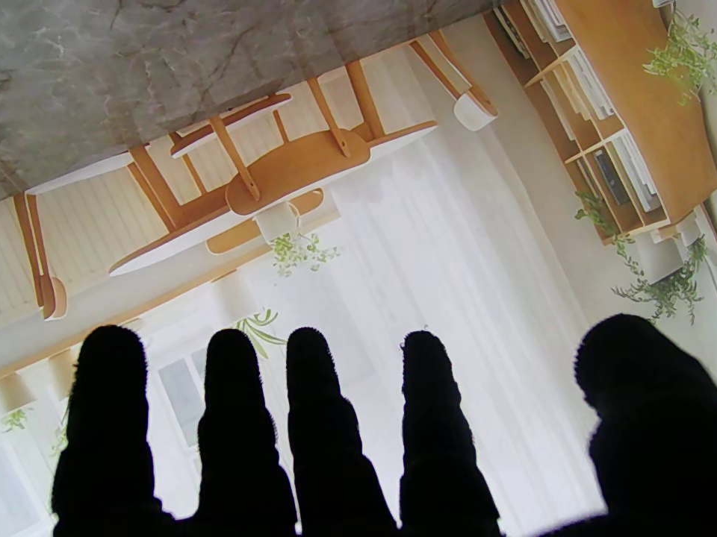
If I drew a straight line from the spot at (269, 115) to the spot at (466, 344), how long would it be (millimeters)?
355 mm.

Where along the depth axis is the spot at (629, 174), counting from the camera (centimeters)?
53.0 cm.

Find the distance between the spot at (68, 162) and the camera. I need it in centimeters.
41.9 cm.

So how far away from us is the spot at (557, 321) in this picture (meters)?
0.490 m.

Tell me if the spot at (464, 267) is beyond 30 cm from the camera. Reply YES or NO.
YES.

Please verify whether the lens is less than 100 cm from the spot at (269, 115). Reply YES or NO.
YES.

